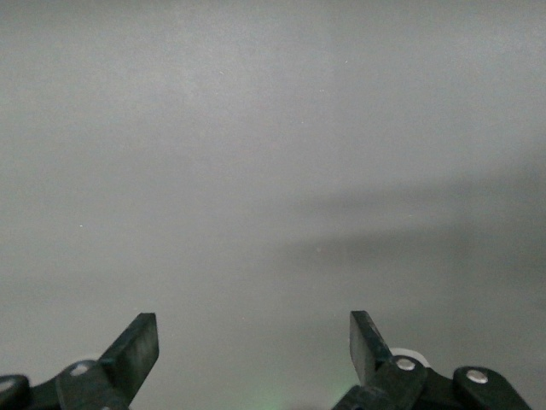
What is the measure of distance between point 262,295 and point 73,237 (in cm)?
33.6

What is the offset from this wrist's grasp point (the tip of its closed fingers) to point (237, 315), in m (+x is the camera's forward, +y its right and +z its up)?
(0.422, -0.057, -0.128)

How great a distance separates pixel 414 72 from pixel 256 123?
0.24 meters

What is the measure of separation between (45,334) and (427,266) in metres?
0.70

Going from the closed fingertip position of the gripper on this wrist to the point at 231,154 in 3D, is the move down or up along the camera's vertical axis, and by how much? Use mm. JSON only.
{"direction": "up", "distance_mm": 147}

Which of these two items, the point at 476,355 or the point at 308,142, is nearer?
the point at 308,142

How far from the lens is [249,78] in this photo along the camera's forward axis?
1.596ft

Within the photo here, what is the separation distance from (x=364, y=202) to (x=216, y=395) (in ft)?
1.51

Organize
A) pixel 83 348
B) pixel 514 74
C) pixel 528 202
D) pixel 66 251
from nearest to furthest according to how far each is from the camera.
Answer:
pixel 514 74
pixel 528 202
pixel 66 251
pixel 83 348

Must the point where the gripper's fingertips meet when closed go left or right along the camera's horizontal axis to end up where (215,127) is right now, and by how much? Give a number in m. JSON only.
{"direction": "left", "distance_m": 0.082}

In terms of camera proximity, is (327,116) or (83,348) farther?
(83,348)

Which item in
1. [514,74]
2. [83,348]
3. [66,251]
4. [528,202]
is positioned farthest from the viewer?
[83,348]

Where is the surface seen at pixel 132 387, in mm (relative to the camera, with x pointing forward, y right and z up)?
(123, -54, -67)

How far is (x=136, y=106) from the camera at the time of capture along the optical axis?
1.643ft

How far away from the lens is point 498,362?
597 millimetres

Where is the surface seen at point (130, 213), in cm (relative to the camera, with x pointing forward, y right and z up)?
(54.4, -23.9, -0.9)

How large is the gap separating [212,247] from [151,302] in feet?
0.52

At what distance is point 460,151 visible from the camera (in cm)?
50.5

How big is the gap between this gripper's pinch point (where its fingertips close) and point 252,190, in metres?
0.38

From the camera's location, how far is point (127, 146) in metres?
0.52

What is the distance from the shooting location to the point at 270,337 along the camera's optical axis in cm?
59.7

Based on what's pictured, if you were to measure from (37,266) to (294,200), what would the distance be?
46.2 cm

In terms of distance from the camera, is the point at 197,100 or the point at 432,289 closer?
the point at 197,100

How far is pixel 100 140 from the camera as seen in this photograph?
1.690 ft

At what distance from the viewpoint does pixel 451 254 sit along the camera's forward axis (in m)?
0.55

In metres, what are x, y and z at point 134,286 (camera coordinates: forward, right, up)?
(0.578, -0.248, -0.137)

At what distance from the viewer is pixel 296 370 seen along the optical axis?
61.3 cm
